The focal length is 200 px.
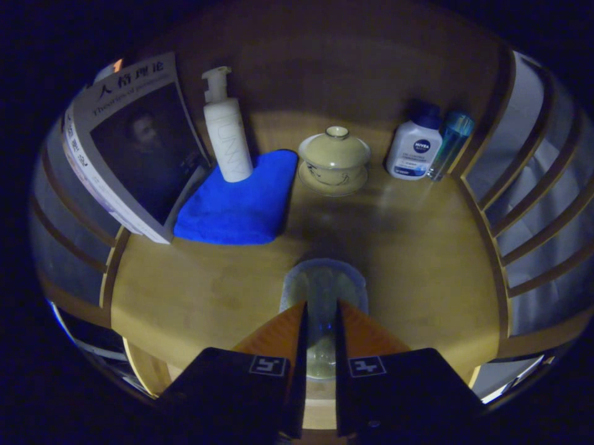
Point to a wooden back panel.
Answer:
[333,68]

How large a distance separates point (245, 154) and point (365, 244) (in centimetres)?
19.8

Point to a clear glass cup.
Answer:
[323,279]

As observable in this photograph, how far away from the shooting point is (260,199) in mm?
239

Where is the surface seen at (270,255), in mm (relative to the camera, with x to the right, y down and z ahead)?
(-29, 40, 212)

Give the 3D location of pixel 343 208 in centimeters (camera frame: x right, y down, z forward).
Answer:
(5.6, -2.0, 24.2)

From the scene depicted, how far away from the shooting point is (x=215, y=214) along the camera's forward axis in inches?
8.98

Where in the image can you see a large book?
(133, 145)

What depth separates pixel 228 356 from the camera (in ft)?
0.21

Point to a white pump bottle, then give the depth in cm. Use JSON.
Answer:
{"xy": [226, 132], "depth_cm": 20.8}

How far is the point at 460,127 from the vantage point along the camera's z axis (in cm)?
16.4

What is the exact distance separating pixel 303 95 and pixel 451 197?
267 mm

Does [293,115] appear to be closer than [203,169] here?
Yes

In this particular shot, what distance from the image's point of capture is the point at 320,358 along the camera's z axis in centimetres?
10.1

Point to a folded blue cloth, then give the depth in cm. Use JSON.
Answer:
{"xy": [238, 207], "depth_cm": 23.3}

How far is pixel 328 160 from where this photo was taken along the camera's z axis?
0.20 meters

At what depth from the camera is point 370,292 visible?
0.18 metres

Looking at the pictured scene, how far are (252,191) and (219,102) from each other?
0.444 ft

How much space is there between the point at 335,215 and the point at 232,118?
18.1 centimetres

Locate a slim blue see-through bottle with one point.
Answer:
[451,143]

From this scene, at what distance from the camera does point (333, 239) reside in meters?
0.22

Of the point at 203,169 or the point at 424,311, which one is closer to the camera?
the point at 424,311

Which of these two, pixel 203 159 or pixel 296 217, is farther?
pixel 203 159
